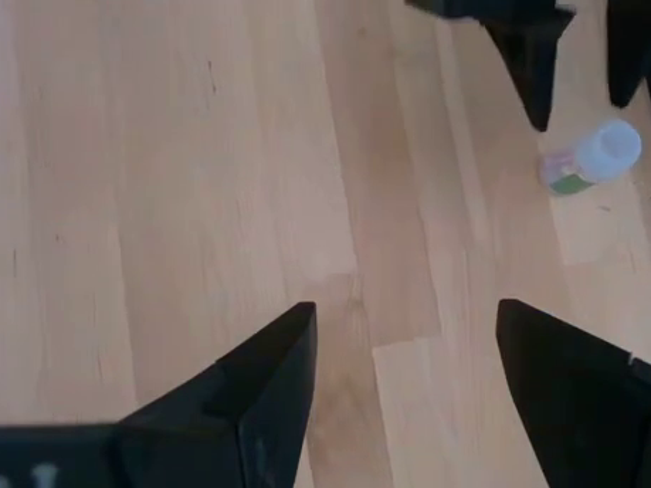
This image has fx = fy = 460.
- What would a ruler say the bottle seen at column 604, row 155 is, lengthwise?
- Approximately 6.4 cm.
